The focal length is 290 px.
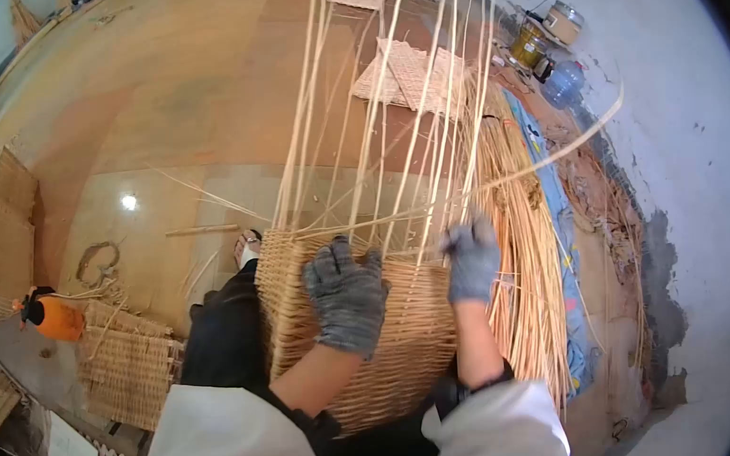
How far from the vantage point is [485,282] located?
32.2 cm

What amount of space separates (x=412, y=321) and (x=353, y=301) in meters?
0.163

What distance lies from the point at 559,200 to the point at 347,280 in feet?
3.925

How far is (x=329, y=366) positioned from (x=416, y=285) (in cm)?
19.3

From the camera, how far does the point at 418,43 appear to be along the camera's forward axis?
1.373 meters

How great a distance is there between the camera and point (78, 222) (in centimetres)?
63.5

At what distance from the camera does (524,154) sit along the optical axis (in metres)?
1.142

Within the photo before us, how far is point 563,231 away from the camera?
1.032m

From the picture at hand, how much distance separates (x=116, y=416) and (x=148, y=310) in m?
0.335

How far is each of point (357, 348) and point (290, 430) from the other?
11.0cm

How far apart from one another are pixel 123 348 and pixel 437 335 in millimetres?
777

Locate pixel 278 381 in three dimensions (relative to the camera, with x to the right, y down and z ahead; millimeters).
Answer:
(-86, 158, 261)

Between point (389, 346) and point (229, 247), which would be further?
point (229, 247)

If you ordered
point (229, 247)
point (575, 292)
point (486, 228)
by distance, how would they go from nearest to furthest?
point (486, 228)
point (229, 247)
point (575, 292)

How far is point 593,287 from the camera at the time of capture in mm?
1011

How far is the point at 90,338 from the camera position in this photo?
0.491 metres

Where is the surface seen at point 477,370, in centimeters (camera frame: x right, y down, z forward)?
(13.9, 16.5, 30.0)

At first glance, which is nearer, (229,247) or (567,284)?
(229,247)

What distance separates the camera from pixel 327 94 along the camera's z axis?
651 millimetres

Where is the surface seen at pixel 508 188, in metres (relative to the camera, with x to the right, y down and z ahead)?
(0.540, -0.153, 0.992)

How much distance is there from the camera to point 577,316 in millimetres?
860

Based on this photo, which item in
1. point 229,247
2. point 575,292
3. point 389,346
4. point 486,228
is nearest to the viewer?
point 486,228

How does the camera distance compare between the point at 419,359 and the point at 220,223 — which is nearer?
the point at 419,359
